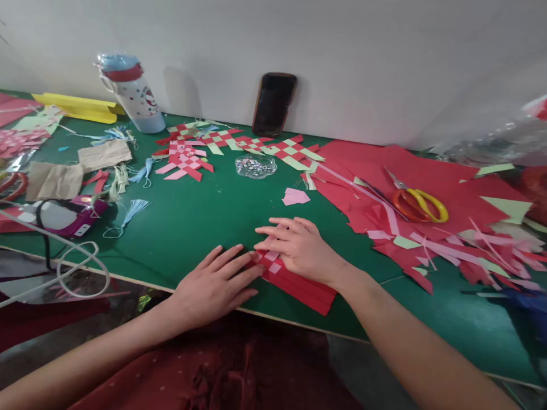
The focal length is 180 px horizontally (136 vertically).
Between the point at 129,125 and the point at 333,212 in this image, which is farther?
the point at 129,125

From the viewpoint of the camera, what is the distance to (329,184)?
441 millimetres

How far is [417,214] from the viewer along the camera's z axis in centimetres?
43.2

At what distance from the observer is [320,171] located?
461 mm

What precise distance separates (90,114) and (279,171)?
583 millimetres

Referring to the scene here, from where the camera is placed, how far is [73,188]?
0.304 metres

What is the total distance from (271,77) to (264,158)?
0.720 feet

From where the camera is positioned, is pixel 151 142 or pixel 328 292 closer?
pixel 328 292

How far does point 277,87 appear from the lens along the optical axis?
406 mm

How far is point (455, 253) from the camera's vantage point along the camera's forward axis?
0.406 meters

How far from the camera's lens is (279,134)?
508mm

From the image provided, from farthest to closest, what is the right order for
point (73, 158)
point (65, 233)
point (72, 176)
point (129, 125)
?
point (129, 125), point (73, 158), point (72, 176), point (65, 233)

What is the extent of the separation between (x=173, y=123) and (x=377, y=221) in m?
0.625

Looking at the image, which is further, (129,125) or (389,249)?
(129,125)

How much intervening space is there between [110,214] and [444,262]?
63.8cm

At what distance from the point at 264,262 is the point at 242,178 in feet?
0.784

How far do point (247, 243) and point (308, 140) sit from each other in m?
0.406

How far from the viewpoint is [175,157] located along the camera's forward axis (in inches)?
15.88

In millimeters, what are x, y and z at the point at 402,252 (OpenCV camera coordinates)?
(228, 113, 383)

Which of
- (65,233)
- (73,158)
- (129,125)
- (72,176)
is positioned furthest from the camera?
(129,125)

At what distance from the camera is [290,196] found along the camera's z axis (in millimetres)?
403

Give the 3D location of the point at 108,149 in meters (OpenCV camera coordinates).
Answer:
(-0.420, -0.189, 0.378)

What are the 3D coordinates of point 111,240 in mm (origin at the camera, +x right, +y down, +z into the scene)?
(-297, 87, 277)
